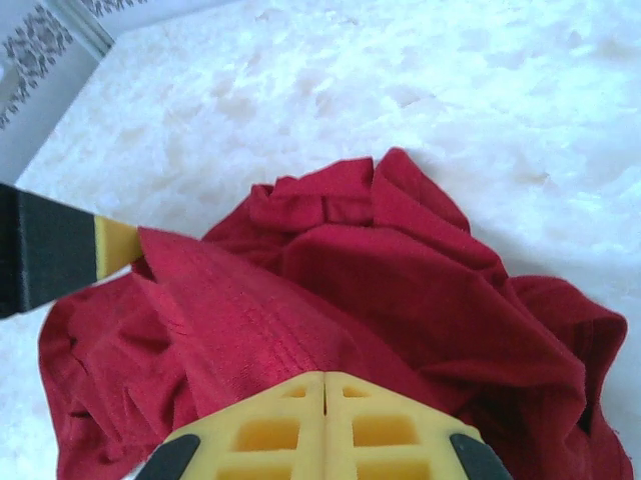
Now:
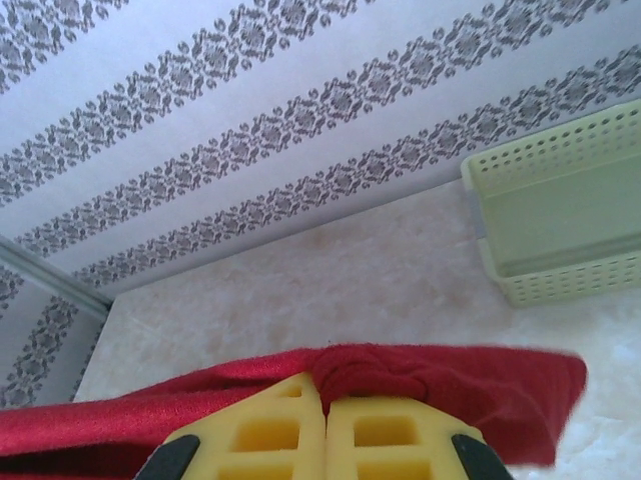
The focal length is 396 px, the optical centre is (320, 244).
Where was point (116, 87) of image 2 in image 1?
out of view
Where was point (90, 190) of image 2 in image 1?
out of view
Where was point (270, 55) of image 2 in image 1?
out of view
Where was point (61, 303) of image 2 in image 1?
[51, 20]
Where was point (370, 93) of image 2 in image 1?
out of view
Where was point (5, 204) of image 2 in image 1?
out of view
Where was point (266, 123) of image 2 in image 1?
out of view
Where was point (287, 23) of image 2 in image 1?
out of view
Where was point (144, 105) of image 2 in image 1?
out of view
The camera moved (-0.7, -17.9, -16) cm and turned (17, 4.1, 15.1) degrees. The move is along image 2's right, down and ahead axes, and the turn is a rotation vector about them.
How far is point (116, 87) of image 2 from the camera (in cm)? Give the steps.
Same point in image 1: out of view, so can't triangulate
Estimated depth ~ 55.0 cm
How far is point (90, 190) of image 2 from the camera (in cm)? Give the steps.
Same point in image 1: out of view, so can't triangulate
Estimated depth ~ 69.9 cm
